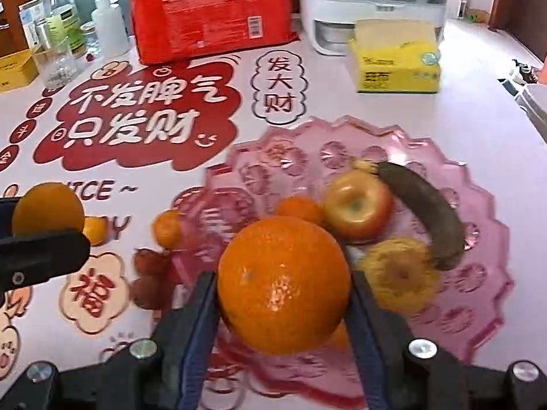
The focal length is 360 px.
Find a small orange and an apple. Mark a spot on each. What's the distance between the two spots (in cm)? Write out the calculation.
Small orange: at (284, 281), depth ≈ 9.7 cm
Apple: at (356, 199), depth ≈ 30.3 cm
Difference in the image plane ≈ 6.5 cm
Depth difference = 30.3 - 9.7 = 20.6 cm
Straight-line distance = sqrt(difference in the image plane^2 + depth difference^2) = sqrt(6.5^2 + 20.6^2) = 21.6 cm
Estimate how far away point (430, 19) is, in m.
0.511
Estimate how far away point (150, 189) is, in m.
0.396
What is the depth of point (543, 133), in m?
1.072
